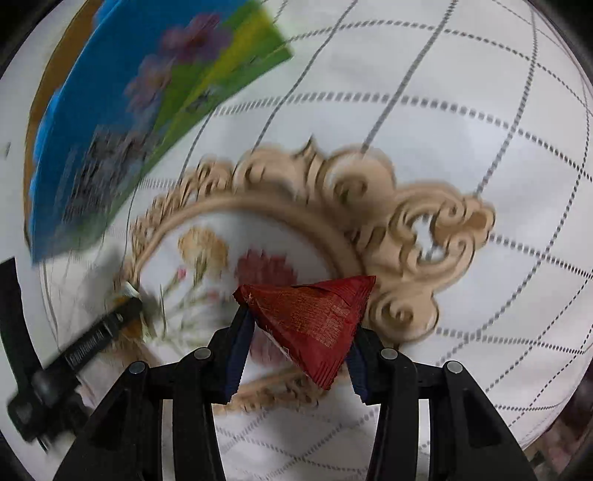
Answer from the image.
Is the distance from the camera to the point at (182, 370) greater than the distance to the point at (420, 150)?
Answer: no
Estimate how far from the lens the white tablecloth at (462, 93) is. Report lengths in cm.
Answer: about 6.6 cm
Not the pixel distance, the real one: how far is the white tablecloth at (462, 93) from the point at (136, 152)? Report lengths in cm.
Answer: about 20.6 cm
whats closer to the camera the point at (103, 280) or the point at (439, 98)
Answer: the point at (439, 98)
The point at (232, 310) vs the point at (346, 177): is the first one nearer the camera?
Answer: no
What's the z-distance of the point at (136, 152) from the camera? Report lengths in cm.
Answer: about 12.8 cm
